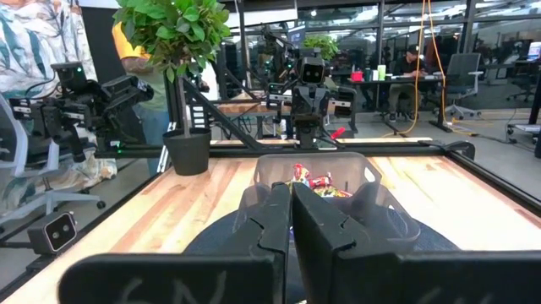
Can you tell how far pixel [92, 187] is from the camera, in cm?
About 271 centimeters

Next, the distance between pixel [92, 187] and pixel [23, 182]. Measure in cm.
About 61 centimeters

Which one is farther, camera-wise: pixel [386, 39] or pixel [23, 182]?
Pixel [386, 39]

